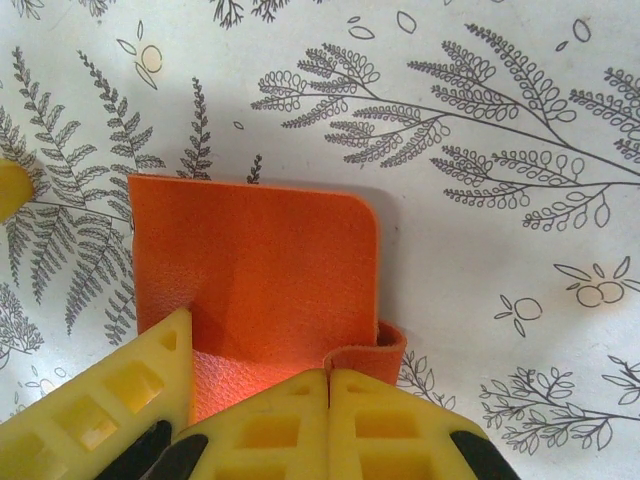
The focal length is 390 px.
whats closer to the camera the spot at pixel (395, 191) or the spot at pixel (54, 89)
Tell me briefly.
The spot at pixel (395, 191), it seems.

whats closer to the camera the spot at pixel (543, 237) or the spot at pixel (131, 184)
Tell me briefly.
The spot at pixel (543, 237), it seems.

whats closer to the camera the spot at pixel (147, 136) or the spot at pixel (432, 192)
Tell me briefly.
The spot at pixel (432, 192), it seems.

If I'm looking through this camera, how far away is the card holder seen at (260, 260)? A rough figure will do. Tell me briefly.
About 0.10 meters.

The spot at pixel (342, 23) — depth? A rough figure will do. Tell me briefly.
Close to 0.09 meters.

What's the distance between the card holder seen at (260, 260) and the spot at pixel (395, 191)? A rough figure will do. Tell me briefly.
I get 0.04 meters.

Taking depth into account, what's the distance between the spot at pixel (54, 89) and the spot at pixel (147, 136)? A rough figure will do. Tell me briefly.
Roughly 0.04 meters in a straight line.

